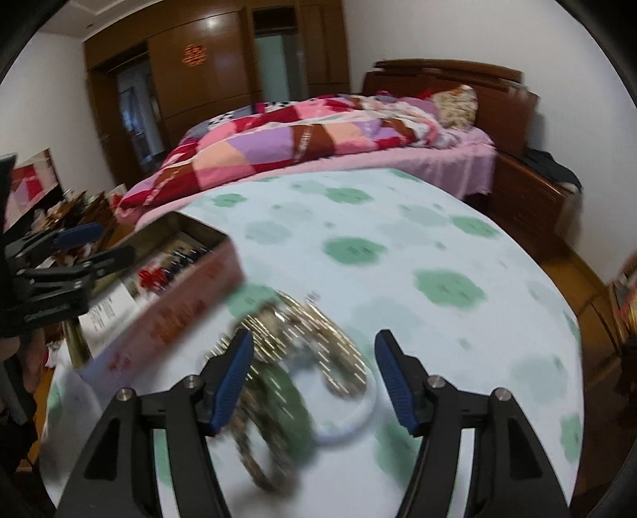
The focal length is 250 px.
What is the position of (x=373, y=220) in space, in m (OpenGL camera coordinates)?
(0.077, 0.063, -0.290)

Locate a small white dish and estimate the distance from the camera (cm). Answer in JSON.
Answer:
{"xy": [354, 418], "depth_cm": 13.7}

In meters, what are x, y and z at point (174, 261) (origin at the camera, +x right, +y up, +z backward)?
(-0.162, 0.013, -0.258)

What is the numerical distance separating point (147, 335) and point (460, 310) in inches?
10.57

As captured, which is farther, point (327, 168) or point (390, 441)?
point (327, 168)

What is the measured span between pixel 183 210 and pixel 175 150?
1257 millimetres

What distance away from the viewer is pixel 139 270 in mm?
265

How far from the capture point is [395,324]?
0.614ft

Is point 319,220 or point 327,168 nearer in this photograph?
point 319,220

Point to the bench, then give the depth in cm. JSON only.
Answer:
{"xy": [438, 238], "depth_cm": 25.2}

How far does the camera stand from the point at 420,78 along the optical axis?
143.8cm

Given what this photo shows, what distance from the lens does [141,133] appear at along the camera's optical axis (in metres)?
3.081

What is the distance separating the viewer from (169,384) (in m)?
0.161

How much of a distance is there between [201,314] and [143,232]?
0.156m

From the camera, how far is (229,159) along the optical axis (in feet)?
2.655

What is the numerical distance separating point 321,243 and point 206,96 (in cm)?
326.7

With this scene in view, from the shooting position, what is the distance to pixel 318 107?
43.67 inches

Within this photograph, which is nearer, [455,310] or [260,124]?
[455,310]

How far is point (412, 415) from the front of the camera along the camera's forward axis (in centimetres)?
6.4
